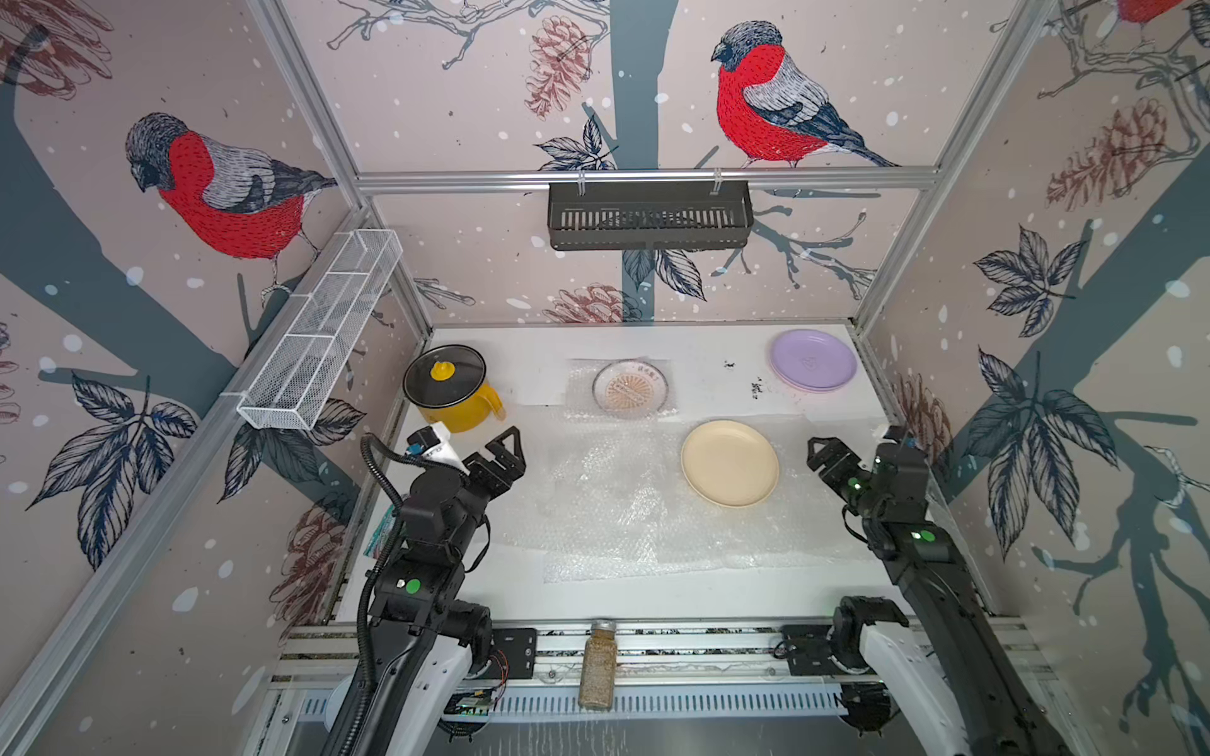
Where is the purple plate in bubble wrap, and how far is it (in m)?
(809, 360), 1.139 m
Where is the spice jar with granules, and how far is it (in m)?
(597, 670), 0.691 m
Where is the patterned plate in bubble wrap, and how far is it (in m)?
(621, 389), 1.090 m
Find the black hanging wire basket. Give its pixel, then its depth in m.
(601, 220), 1.080 m
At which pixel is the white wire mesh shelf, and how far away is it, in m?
(292, 384), 0.718 m
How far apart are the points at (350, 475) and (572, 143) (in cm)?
82.5
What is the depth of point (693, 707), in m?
0.70
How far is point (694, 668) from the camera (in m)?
0.73
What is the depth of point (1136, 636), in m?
0.59
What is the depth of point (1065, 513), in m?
0.68
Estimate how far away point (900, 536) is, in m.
0.57
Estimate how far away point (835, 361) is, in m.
1.14
